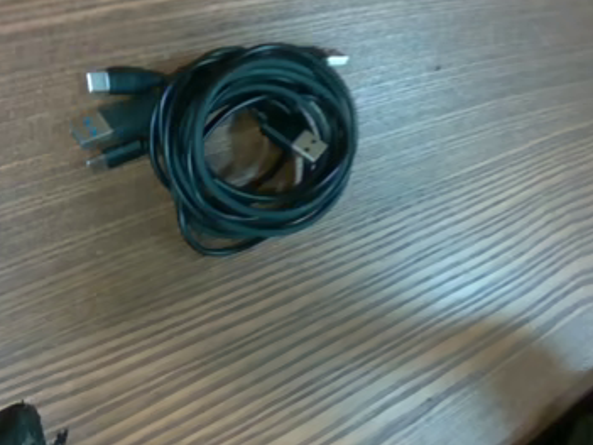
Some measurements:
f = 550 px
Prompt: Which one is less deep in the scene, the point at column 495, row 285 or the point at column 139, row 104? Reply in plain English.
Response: Of the point at column 495, row 285 and the point at column 139, row 104, the shallower in depth is the point at column 139, row 104.

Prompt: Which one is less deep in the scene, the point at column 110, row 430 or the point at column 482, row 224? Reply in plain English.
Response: Of the point at column 110, row 430 and the point at column 482, row 224, the shallower in depth is the point at column 110, row 430.

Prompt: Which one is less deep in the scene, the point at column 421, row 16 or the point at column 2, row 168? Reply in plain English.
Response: Of the point at column 421, row 16 and the point at column 2, row 168, the shallower in depth is the point at column 2, row 168.

